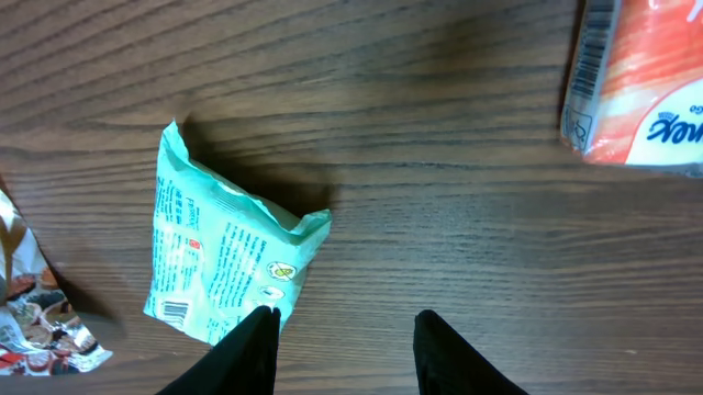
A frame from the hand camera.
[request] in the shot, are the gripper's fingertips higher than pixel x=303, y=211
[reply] No
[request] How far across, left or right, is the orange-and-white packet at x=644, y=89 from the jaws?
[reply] Right by 7.9 cm
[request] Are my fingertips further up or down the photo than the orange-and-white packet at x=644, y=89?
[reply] Down
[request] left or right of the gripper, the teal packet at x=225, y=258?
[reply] Left
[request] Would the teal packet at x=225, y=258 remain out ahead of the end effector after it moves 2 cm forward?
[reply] Yes
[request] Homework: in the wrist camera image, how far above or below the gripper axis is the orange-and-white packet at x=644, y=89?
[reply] Up by 5.8 cm
